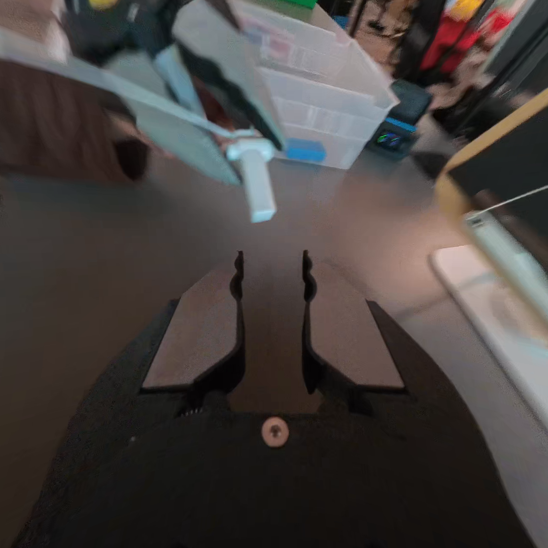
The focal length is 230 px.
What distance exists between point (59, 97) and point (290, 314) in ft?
0.922

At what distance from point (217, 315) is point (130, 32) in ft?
0.551

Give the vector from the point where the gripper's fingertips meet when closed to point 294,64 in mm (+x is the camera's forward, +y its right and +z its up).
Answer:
(240, 36, 345)

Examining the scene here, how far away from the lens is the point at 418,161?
0.440 meters

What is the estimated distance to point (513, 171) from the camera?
201 millimetres

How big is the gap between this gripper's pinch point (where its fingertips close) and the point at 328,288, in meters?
0.062

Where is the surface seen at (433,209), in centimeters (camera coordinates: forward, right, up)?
(36.6, 25.4, 10.2)

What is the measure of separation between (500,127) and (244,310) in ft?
0.951

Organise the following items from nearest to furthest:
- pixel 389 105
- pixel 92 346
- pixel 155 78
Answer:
pixel 155 78
pixel 92 346
pixel 389 105

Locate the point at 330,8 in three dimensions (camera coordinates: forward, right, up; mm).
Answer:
(1391, 339, 1605)

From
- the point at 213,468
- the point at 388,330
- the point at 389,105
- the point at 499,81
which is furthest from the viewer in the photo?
the point at 499,81

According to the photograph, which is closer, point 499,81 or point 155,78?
point 155,78

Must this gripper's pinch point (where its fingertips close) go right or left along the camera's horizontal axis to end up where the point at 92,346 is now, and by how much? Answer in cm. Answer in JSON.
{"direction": "left", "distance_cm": 13.2}

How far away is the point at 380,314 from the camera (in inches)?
3.43

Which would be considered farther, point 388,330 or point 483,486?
point 388,330

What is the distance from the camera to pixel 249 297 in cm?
21.6

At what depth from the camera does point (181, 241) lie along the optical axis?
0.230m

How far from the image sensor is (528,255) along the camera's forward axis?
0.611 feet

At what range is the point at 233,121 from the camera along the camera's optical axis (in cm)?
16.4

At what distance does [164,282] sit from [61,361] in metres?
0.086

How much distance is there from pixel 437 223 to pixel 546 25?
1.645 feet

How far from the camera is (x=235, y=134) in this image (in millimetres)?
113

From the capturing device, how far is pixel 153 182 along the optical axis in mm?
260

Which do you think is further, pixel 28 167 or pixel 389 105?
pixel 389 105

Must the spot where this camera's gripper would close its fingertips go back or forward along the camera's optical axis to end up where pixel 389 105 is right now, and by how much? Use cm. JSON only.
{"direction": "forward", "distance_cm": 12.9}

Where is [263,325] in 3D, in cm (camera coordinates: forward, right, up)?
(20.6, -1.0, -4.6)

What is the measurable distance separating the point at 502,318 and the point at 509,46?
692 mm
